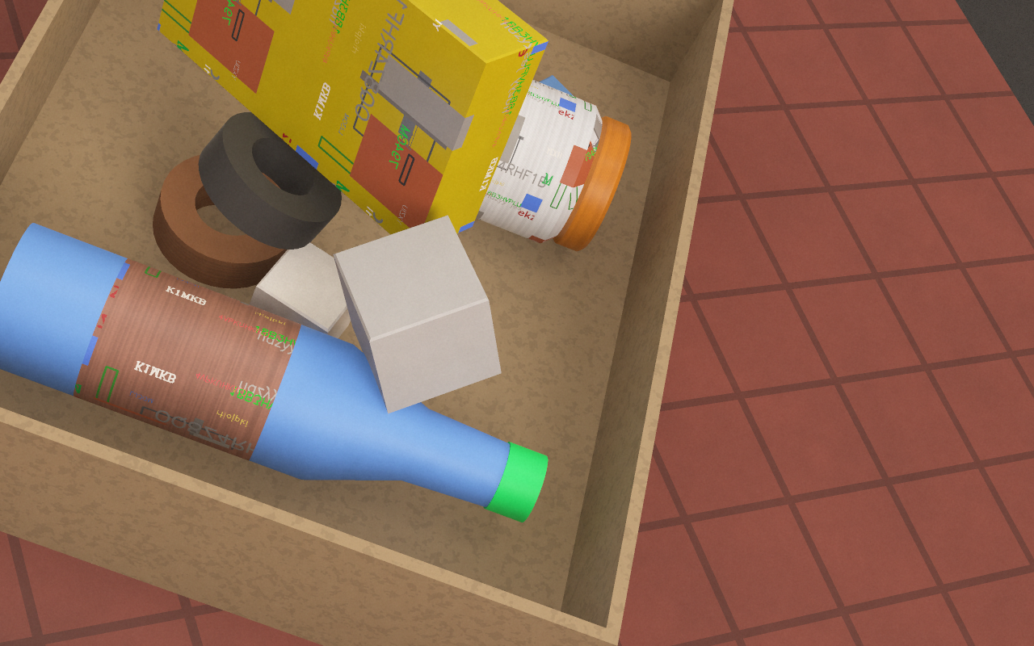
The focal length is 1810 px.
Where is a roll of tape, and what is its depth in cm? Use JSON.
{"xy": [258, 197], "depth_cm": 75.6}
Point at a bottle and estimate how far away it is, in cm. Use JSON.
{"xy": [235, 377], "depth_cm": 71.6}
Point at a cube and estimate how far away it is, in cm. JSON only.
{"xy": [418, 313], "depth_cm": 70.2}
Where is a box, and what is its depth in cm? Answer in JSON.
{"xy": [375, 90], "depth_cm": 73.7}
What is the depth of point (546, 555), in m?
0.783
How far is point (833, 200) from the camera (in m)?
0.984
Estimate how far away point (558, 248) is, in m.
0.890
